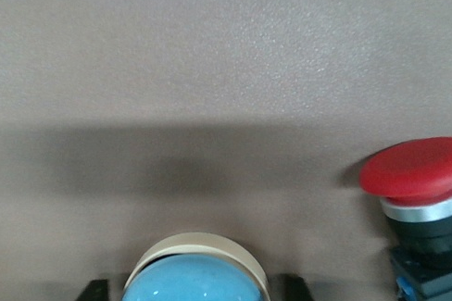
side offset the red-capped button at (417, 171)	right by 7.2 cm
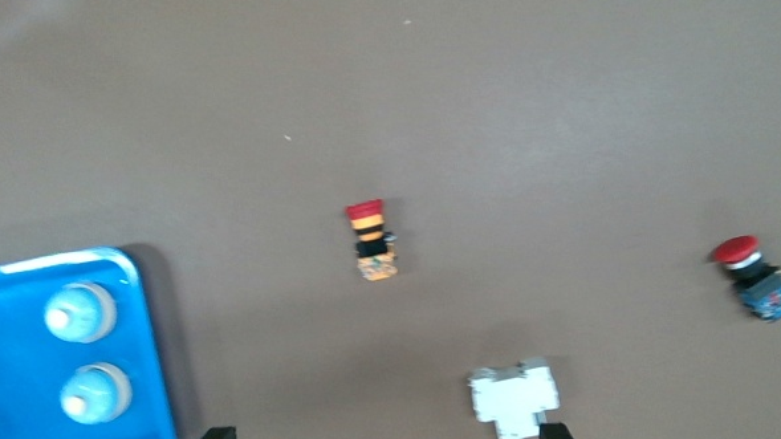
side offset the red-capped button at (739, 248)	right by 30.8 cm
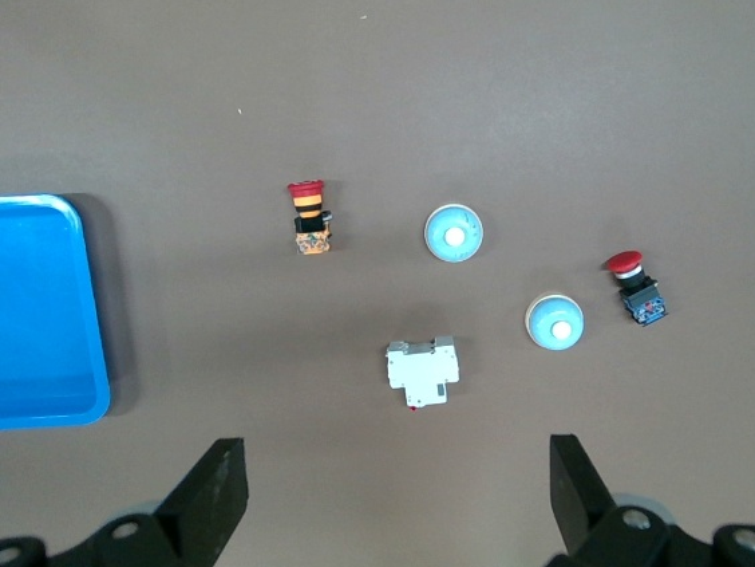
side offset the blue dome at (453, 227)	right by 3.7 cm
